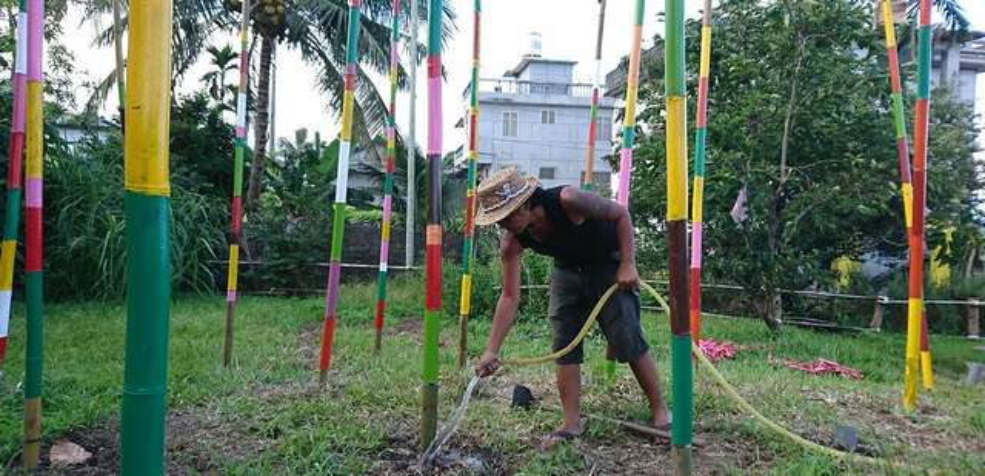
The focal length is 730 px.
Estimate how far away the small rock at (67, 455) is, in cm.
306.2
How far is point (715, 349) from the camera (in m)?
6.680
